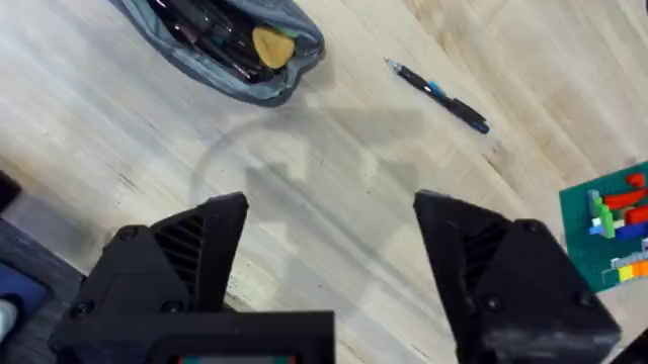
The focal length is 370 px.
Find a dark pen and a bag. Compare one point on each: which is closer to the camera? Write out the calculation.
Dark pen: at (436, 95), depth ≈ 40.9 cm
Bag: at (233, 46), depth ≈ 35.3 cm
Depths: 35.3 < 40.9
Closer to the camera: bag
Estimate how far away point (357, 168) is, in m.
0.42
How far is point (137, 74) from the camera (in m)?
0.37
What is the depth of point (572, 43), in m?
0.42
